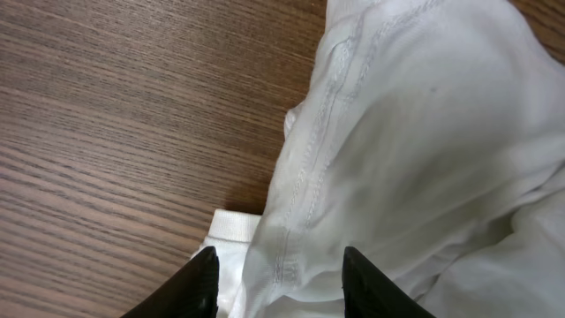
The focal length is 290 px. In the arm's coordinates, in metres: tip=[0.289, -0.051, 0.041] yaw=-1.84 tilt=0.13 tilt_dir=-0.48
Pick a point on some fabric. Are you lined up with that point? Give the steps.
Fabric: at (418, 179)
Going straight down, the gripper lands at: (278, 205)
Offset right in the image ≈ 0.068 m
Offset up in the image ≈ 0.008 m
Image right, in the arm's axes = (cos(yaw), sin(yaw)) = (cos(-1.84), sin(-1.84)) = (-0.266, -0.964)
Image up, in the arm's axes = (-sin(yaw), cos(yaw)) = (0.964, -0.266)
Move = offset right · image right + offset up · image up = 0.068 · (-0.266, -0.964) + 0.008 · (0.964, -0.266) = (-0.010, -0.068) m
Target = tip + move = (0.289, -0.051) + (-0.010, -0.068) = (0.279, -0.119) m
Length of the move = √((-0.010)² + (-0.068)²) = 0.069 m
Lined up (within 0.02 m)? 0.069 ≥ 0.02, so no
